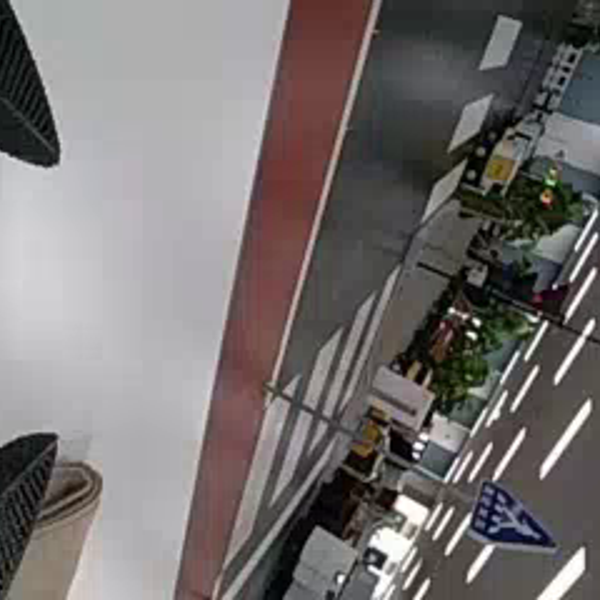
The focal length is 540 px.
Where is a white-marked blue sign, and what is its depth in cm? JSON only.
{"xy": [493, 516], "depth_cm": 322.3}
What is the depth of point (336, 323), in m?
4.824
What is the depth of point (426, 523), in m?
10.051
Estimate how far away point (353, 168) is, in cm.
346.6
